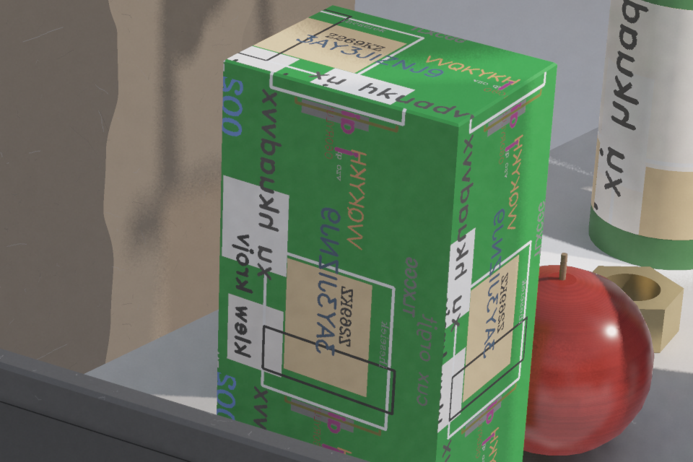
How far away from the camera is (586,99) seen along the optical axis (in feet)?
10.458

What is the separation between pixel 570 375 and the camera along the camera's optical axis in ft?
2.673

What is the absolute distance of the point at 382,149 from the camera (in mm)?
718

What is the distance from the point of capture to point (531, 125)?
745mm

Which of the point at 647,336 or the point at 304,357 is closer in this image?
the point at 304,357

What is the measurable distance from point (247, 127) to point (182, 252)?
648mm

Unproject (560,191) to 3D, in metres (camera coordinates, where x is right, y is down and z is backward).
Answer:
(0.101, -0.019, -1.069)

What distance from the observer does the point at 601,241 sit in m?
1.013

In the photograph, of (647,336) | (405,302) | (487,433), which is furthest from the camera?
(647,336)

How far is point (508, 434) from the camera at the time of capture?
799 millimetres

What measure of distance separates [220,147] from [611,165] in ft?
1.426

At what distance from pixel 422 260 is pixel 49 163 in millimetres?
581

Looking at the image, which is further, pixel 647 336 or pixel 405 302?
pixel 647 336

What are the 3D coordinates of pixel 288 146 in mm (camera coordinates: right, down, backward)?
(-19, -28, -738)

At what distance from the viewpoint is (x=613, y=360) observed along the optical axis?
0.820 m

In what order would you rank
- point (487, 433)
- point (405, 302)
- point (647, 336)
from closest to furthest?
point (405, 302), point (487, 433), point (647, 336)

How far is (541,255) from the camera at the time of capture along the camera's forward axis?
3.304ft

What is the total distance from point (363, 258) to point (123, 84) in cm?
58.3

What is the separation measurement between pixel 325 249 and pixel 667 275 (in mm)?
290

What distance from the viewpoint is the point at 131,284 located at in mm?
1359

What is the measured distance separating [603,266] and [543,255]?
5.7cm

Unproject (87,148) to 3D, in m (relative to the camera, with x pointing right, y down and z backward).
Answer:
(-0.148, -0.047, -1.292)

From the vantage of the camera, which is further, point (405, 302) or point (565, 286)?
point (565, 286)
